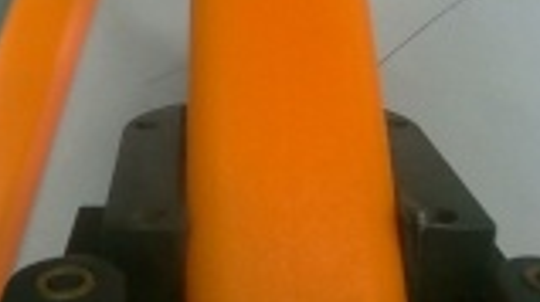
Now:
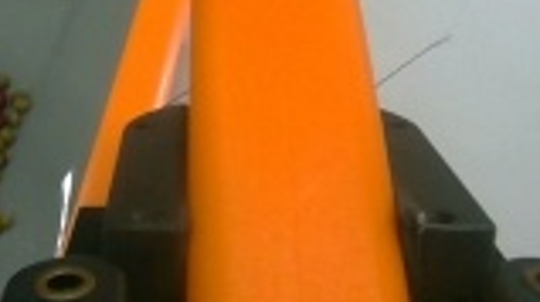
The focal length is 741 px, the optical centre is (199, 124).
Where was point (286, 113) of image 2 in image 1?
moved
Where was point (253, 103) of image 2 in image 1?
moved
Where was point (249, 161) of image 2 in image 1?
moved
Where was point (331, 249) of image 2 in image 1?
moved
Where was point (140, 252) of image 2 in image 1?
on the gripper
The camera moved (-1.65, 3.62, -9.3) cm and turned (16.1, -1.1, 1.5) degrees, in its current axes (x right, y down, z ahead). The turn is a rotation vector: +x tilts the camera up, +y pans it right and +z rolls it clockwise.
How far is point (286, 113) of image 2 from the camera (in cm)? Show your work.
In image 1: it moved, so can't triangulate
Depth by eye ≈ 8.7 cm
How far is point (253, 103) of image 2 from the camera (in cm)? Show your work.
In image 1: it moved, so can't triangulate
Depth by eye ≈ 8.8 cm
